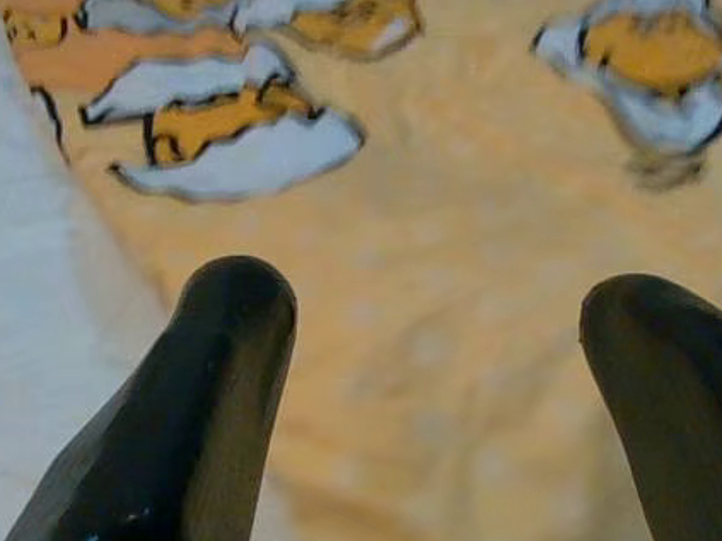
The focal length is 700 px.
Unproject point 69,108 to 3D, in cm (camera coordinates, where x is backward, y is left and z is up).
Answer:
(-43.6, 18.2, 10.1)

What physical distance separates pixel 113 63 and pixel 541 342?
0.368 metres

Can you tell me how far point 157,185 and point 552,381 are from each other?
0.222 m

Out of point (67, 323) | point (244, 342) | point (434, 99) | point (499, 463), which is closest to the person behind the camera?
point (244, 342)

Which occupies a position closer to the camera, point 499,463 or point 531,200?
point 499,463

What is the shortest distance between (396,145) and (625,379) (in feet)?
0.929

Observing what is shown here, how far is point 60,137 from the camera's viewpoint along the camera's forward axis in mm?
414

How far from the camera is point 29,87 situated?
0.471 metres

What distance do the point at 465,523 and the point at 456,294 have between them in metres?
0.089

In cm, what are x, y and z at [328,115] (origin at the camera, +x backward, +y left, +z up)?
(-40.1, 1.9, 9.0)

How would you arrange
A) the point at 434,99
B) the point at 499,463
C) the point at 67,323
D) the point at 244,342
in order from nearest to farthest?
1. the point at 244,342
2. the point at 499,463
3. the point at 67,323
4. the point at 434,99

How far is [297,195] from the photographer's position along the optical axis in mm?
335

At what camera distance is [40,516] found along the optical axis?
0.211ft

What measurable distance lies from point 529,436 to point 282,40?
0.358 m

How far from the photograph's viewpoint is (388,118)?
15.50 inches

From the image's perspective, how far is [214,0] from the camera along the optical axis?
1.879 ft

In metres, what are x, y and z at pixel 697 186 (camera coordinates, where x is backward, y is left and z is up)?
(-0.319, -0.159, 0.039)

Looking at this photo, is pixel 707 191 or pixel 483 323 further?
pixel 707 191

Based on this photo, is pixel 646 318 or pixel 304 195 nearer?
pixel 646 318

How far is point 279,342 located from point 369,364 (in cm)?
15.9

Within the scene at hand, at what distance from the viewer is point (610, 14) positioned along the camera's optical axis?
48.7cm

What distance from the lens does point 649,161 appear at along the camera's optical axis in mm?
336

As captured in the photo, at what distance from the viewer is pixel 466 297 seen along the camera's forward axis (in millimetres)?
278
